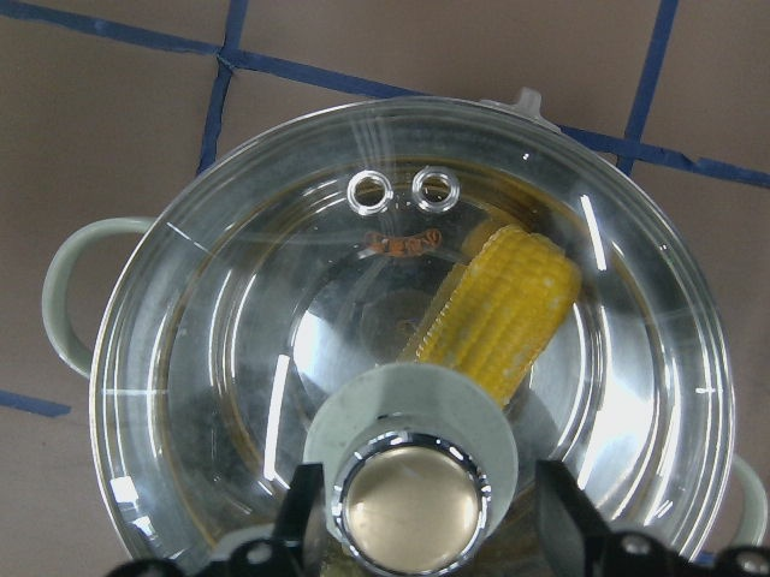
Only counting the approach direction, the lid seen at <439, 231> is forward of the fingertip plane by 9 centimeters.
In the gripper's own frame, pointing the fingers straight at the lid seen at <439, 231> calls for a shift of 1 centimeter right and 8 centimeters up.
